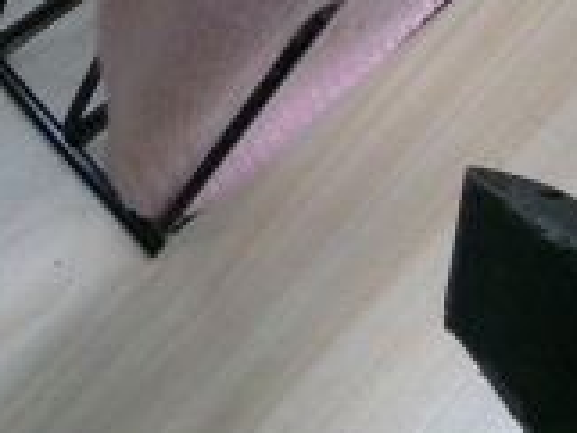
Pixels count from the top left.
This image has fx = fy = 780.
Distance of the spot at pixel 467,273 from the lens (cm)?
It's 10.7 cm away.
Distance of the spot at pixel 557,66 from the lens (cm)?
It's 21.7 cm away.
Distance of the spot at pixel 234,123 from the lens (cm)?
It's 14.5 cm away.
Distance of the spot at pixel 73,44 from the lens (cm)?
It's 19.1 cm away.
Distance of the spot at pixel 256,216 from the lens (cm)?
It's 18.9 cm away.
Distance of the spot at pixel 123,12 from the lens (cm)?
It's 11.0 cm away.
